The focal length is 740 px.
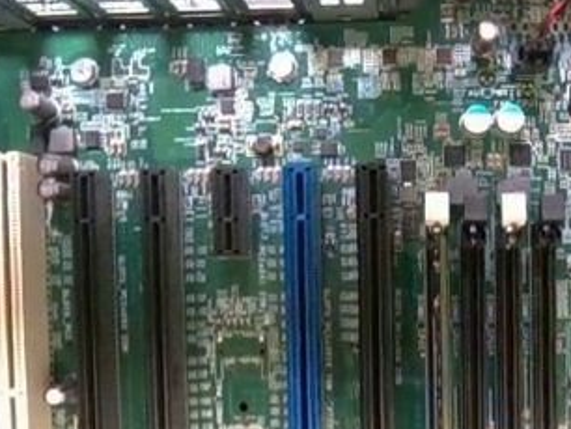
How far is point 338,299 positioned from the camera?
0.705ft

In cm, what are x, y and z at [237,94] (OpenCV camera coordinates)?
(-1.3, -3.5, 22.4)

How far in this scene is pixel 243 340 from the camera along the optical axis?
8.63 inches

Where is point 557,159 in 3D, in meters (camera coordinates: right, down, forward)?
(0.078, -0.016, 0.207)

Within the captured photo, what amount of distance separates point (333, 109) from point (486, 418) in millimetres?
101

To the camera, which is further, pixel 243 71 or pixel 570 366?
pixel 243 71

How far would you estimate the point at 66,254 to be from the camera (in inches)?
8.99

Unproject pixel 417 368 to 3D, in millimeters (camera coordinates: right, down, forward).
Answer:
(38, 45, 209)

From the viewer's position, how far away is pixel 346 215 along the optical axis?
21.6 cm

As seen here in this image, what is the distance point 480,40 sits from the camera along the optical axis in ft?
0.665

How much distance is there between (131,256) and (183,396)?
44 mm

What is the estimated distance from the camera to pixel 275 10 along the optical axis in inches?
8.49

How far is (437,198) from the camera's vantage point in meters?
0.196

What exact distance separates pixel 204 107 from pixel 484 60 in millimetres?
83

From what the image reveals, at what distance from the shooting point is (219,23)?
22.5 centimetres

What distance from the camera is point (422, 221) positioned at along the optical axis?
212mm

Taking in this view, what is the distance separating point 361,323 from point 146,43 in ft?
0.340

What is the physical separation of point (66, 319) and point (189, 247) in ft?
0.141

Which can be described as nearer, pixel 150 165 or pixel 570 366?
pixel 570 366

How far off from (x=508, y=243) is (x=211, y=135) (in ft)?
0.302
